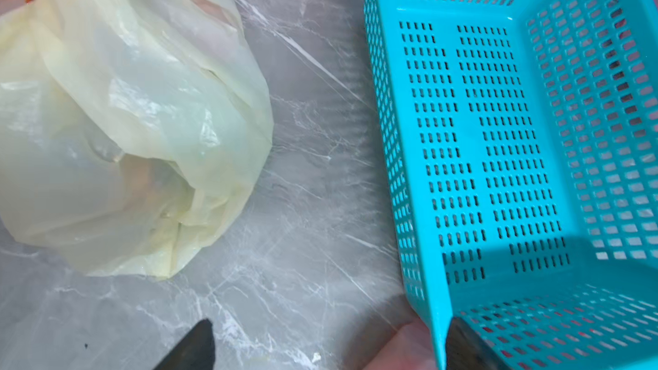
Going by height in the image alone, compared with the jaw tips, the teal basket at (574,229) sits higher.
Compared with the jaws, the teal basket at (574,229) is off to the right.
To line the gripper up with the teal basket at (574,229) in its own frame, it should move 23.8 cm to the right and 10.7 cm down.
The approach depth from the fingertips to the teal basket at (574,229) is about 18.1 cm.
